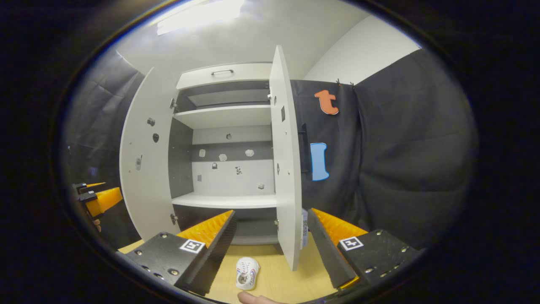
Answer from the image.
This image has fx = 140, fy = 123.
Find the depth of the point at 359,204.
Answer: 974 millimetres
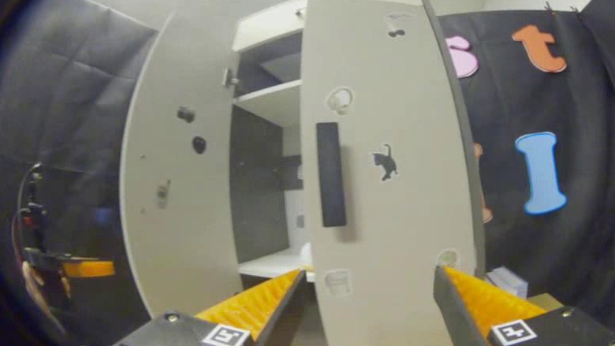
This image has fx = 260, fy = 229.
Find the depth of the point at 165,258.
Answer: 383 millimetres
